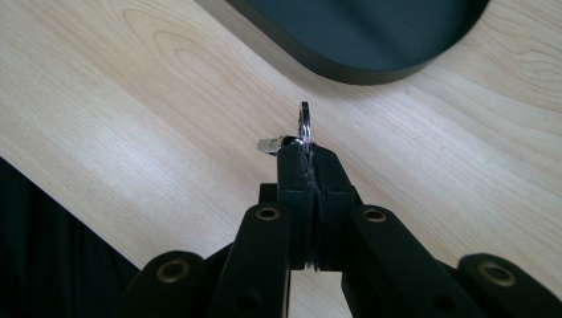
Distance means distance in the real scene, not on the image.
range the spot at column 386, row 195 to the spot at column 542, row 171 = 4.3 inches.
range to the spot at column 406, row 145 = 7.9 inches.
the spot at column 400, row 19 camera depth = 8.1 inches.
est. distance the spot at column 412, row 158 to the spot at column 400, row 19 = 3.9 inches.
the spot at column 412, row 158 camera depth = 7.9 inches.
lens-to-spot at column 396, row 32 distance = 8.0 inches.
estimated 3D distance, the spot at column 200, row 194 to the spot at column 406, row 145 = 5.8 inches.
